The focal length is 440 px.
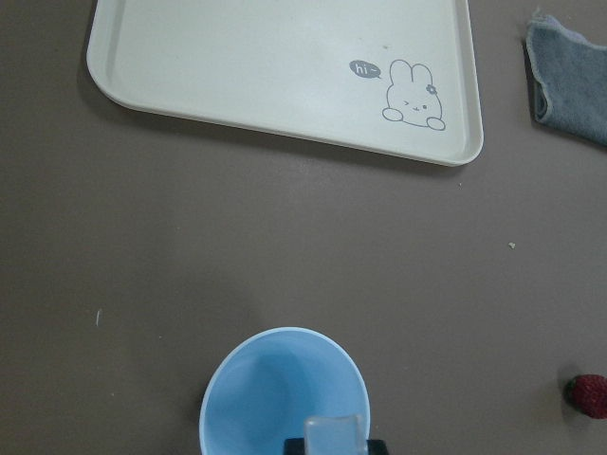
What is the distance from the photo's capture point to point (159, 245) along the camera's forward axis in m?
0.275

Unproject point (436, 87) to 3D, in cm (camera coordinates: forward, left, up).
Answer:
(38.6, -11.6, 12.5)

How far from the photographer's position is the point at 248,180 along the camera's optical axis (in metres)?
0.307

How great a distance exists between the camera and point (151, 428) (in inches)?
9.65

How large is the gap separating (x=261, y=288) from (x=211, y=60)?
17.1cm

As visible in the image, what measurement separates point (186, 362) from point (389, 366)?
0.442ft

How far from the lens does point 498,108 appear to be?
407 mm

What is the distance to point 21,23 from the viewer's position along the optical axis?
11.27 inches

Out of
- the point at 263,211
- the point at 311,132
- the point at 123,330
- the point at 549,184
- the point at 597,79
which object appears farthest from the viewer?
the point at 597,79

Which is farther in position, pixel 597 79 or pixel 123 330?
pixel 597 79

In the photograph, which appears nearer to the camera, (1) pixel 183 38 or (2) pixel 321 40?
(1) pixel 183 38

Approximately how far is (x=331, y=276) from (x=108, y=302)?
0.142 meters

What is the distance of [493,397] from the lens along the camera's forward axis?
1.050 ft

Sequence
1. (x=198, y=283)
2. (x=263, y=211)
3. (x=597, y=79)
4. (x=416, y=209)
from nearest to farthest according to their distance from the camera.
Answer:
(x=198, y=283)
(x=263, y=211)
(x=416, y=209)
(x=597, y=79)

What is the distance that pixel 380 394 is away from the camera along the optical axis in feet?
0.962

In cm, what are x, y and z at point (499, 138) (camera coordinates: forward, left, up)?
(39.6, -17.5, 8.2)

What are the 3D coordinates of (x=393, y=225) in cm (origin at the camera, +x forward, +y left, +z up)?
(33.4, -6.7, 0.4)

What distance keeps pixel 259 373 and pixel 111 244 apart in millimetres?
119

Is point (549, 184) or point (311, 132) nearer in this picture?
point (311, 132)

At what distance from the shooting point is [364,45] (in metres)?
0.374

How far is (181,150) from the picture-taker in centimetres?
29.7

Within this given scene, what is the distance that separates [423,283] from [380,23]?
0.231 metres

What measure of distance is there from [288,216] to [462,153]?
166mm
